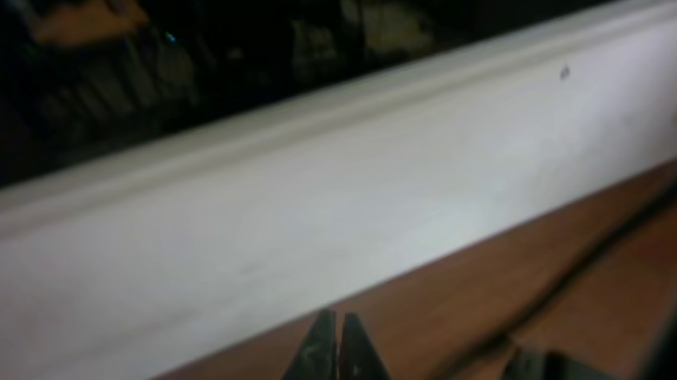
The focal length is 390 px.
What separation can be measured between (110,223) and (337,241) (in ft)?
1.004

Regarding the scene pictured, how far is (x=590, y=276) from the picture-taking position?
2.212 feet

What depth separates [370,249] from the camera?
642mm

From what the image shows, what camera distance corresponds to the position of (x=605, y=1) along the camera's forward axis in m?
0.580

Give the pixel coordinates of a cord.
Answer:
(583, 267)

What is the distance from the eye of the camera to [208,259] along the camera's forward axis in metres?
0.521

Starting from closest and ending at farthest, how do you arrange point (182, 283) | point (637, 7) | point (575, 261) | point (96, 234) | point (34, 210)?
point (34, 210) < point (96, 234) < point (182, 283) < point (637, 7) < point (575, 261)

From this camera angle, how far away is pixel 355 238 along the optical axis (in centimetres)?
61.0

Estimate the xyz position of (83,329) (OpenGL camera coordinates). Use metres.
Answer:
(-0.342, -0.188, -0.514)

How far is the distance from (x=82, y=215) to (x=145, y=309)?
0.182 metres

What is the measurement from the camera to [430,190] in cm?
60.8

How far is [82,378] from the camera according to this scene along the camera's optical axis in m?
0.570

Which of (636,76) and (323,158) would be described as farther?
(636,76)

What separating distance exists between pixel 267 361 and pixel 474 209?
0.444 m

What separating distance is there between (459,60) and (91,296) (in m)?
0.567

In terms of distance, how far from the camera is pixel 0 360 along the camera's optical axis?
492 millimetres

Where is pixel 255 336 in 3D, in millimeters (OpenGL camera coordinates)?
(-144, -257, -669)
